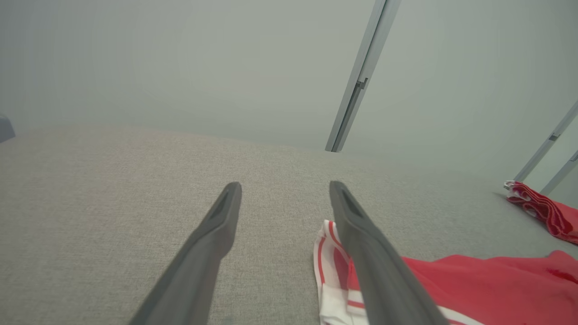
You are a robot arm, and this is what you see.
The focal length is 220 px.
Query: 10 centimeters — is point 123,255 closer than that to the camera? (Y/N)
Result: N
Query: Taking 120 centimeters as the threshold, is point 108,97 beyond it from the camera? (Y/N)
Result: N
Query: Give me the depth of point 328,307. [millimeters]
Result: roughly 170 millimeters
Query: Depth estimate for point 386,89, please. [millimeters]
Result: roughly 711 millimeters
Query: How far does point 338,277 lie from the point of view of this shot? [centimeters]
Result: roughly 19.4 centimeters
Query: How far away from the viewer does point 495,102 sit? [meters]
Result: roughly 0.780 meters
